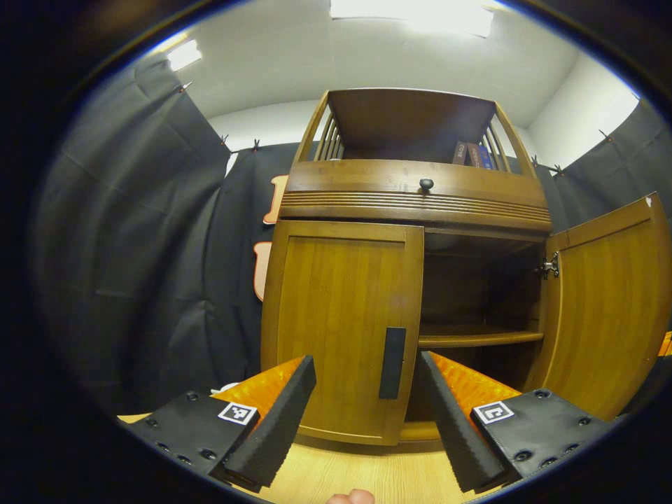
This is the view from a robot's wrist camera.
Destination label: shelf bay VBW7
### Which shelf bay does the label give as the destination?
The label gives shelf bay VBW7.

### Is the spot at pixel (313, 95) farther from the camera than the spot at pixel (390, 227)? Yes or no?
Yes.

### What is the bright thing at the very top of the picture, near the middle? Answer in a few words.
A ceiling light

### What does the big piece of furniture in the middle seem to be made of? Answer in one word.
Wood

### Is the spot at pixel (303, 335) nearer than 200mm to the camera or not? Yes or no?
No.

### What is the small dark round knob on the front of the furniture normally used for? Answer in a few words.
Pulling a drawer open

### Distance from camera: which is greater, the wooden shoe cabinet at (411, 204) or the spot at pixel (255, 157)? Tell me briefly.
The spot at pixel (255, 157) is more distant.

